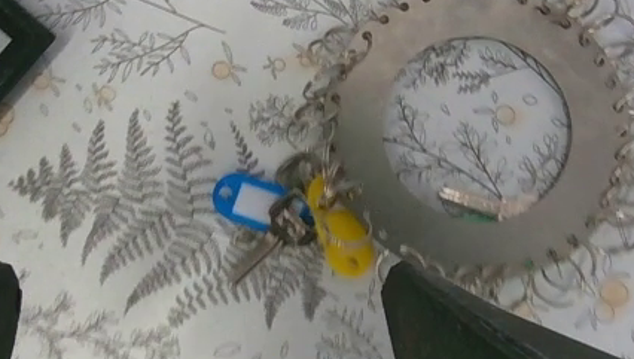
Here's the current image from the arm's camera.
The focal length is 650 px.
[request] Please report the distance between the lens and the spot at pixel (271, 323).
[reply] 29.7 centimeters
[request] The spot at pixel (66, 297) — depth?
[reply] 28.7 centimeters
[request] Depth of the spot at pixel (189, 96) from the viewer?
[reply] 30.5 centimeters
[request] How much distance separates the camera from the spot at pixel (631, 245)?
[reply] 32.0 centimeters
